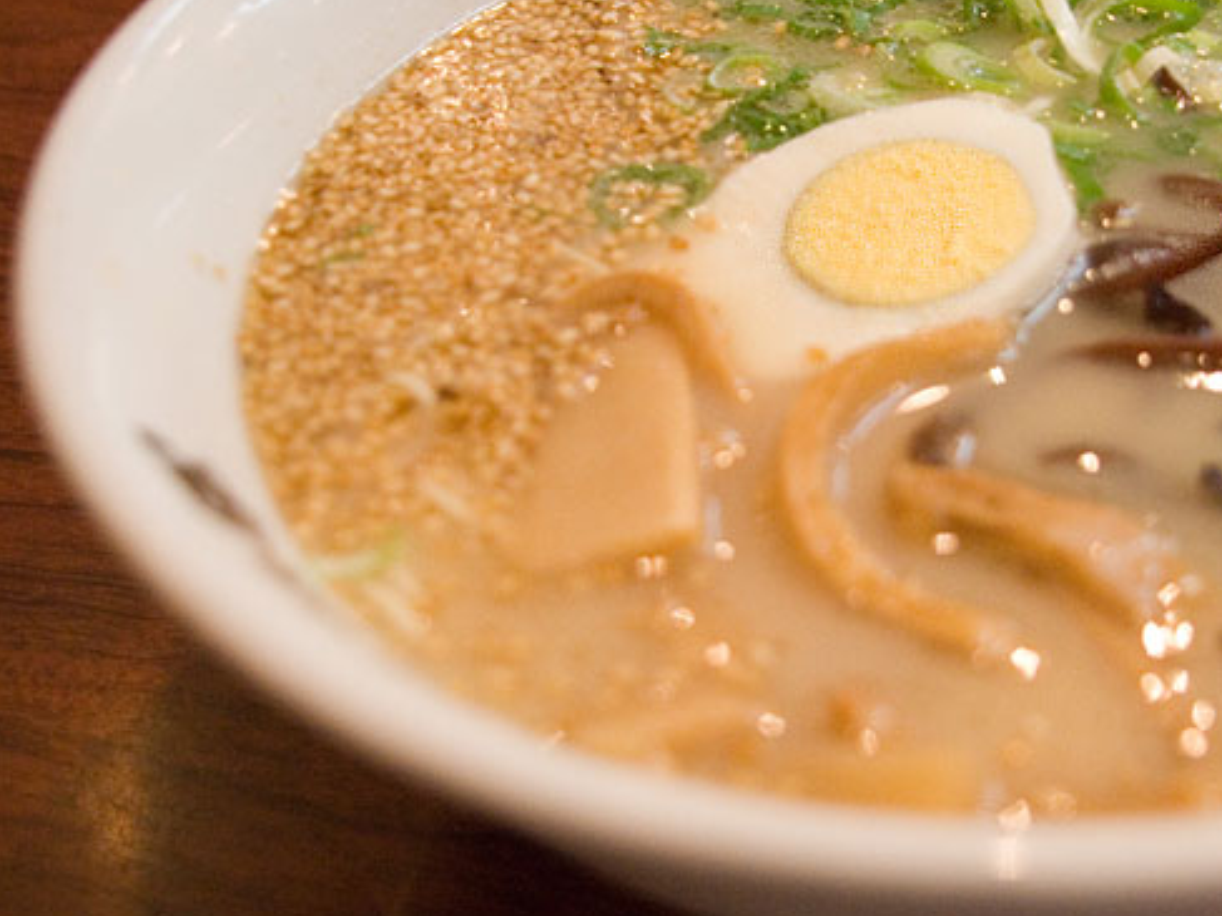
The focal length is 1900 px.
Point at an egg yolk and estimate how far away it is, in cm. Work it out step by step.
Location: (907, 222)
Opposite edges: (786, 244), (1027, 202)
Size in the image = sqrt((1027 - 786)^2 + (244 - 202)^2) = 245 px
Actual size ≈ 3.2 cm
Depth = focal length * actual size / size in the image = 1900 * 3.2 / 245 = 24.8 cm
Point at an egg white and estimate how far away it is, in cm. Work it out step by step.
Location: (831, 324)
Opposite edges: (696, 289), (1057, 174)
Size in the image = sqrt((1057 - 696)^2 + (289 - 174)^2) = 379 px
Actual size ≈ 5.0 cm
Depth = focal length * actual size / size in the image = 1900 * 5.0 / 379 = 25.1 cm
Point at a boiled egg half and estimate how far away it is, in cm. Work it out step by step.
Location: (879, 234)
Opposite edges: (693, 289), (1060, 179)
Size in the image = sqrt((1060 - 693)^2 + (289 - 179)^2) = 383 px
Actual size ≈ 5.1 cm
Depth = focal length * actual size / size in the image = 1900 * 5.1 / 383 = 25.3 cm
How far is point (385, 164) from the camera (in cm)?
26.2
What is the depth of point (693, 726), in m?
0.191
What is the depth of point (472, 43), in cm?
28.9
